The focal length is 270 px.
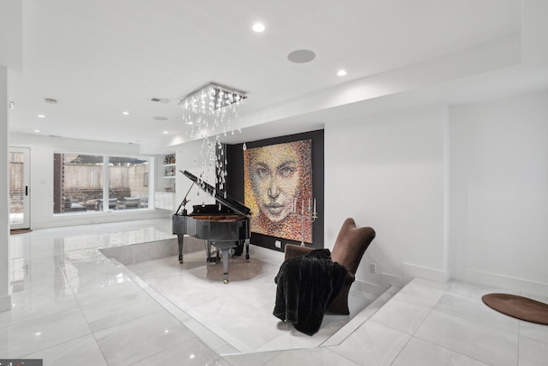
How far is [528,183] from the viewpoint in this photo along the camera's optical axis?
3.15 metres

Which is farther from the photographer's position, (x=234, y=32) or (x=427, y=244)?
(x=427, y=244)

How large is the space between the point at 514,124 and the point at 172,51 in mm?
3883

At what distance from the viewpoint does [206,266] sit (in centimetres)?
532

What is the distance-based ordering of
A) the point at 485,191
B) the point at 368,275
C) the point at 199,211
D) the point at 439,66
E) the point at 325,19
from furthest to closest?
the point at 199,211 > the point at 368,275 > the point at 485,191 > the point at 439,66 > the point at 325,19

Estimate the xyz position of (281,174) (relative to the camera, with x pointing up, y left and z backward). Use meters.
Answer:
(0.16, -0.14, -5.64)

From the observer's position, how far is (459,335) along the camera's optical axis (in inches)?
88.0

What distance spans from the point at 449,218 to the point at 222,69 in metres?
3.41

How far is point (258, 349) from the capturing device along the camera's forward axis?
2.63 metres

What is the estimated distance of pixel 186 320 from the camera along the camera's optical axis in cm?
269

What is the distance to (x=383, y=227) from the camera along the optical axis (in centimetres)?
393

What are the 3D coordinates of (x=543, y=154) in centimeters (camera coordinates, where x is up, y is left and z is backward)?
(30, -295, -307)

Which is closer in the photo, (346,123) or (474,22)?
(474,22)

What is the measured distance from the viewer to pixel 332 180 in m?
4.50

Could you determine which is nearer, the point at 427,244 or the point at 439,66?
the point at 439,66

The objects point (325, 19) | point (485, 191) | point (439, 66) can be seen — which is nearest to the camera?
point (325, 19)

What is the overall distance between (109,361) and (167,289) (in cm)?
245

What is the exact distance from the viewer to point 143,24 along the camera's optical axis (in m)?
2.29

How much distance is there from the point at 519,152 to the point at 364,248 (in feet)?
6.77

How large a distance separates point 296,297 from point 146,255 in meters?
3.97

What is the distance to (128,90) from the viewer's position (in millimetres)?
3915

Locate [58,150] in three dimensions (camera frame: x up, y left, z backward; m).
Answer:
(0.94, 6.26, -7.85)

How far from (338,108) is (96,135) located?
22.2 ft
